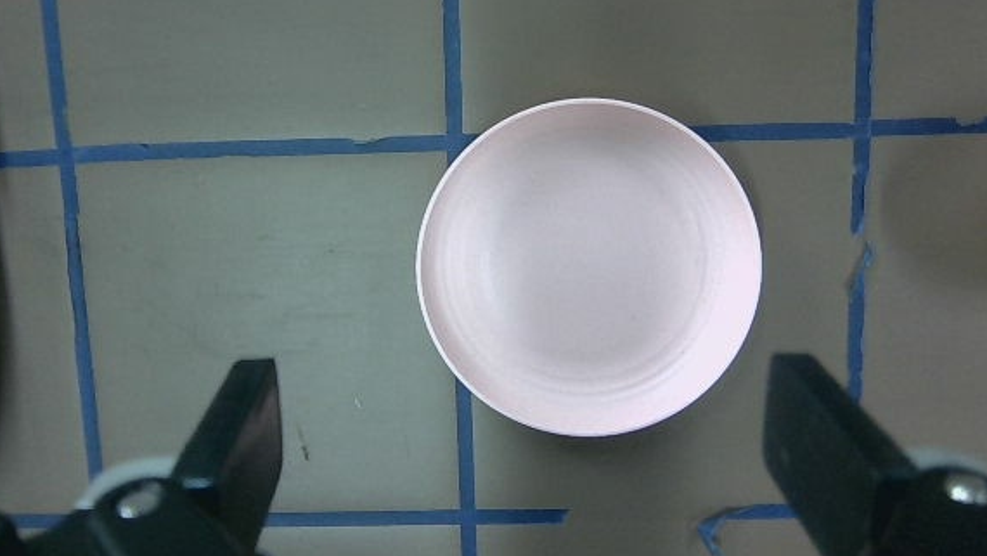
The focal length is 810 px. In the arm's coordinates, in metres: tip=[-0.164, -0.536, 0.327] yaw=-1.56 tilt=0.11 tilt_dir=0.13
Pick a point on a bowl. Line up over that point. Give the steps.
Bowl: pixel (589, 241)
Going straight down, the gripper lands at: (502, 194)
Error right in the picture ≈ 0.052 m
Error up in the picture ≈ -0.030 m
Picture right, in the arm's axes = (cos(yaw), sin(yaw)) = (cos(-1.56), sin(-1.56)) = (0.011, -1.000)
Picture up, in the arm's axes = (-sin(yaw), cos(yaw)) = (1.000, 0.011)
Move = error right × picture right + error up × picture up = 0.052 × (0.011, -1.000) + (-0.030) × (1.000, 0.011) = (-0.029, -0.052) m
Goal = tip + move = (-0.164, -0.536) + (-0.029, -0.052) = (-0.193, -0.588) m
Length of the move = √((-0.029)² + (-0.052)²) = 0.060 m
Lined up to begin with (within 0.02 m)? 0.060 ≥ 0.02, so no
